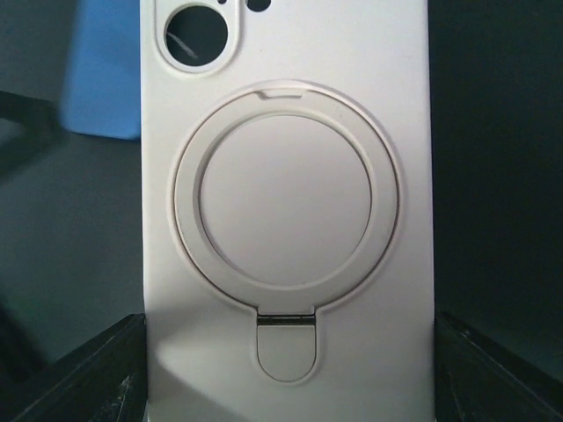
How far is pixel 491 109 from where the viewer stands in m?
0.127

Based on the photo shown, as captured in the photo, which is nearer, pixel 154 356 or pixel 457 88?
pixel 154 356

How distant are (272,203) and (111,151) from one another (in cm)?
16.5

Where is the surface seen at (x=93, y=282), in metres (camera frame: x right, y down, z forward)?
(-0.115, 0.044, 0.213)

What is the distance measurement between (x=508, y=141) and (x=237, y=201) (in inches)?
4.12

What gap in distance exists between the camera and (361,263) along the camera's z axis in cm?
8.4

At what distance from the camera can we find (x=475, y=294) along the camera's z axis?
0.127m

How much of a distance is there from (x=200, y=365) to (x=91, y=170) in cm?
17.9

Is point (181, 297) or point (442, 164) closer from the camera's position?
point (181, 297)

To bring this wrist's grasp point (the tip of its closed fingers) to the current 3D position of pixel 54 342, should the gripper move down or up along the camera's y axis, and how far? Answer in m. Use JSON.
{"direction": "down", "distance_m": 0.053}

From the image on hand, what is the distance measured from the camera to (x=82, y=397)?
6.3cm

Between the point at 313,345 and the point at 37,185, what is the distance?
0.244m

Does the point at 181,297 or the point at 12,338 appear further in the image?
the point at 12,338

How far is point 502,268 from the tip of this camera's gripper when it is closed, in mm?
84

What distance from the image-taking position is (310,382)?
0.276 feet

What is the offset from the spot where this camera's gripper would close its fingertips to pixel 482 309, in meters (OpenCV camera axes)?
(0.073, 0.003, 0.030)

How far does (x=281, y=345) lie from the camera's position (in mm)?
84

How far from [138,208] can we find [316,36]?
15.1 cm

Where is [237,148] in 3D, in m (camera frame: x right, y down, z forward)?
(-0.010, -0.016, 0.085)

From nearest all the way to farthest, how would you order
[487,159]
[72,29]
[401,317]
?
[401,317], [487,159], [72,29]

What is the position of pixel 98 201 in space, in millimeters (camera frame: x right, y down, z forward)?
(-112, -6, 214)

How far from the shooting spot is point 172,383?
0.085m

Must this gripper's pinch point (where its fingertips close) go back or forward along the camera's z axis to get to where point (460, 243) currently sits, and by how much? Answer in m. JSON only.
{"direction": "forward", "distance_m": 0.034}

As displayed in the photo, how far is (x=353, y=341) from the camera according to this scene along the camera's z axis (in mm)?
84

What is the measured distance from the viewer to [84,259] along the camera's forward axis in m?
0.217

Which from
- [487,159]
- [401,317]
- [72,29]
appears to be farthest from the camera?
[72,29]

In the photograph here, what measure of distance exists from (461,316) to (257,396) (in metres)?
0.086
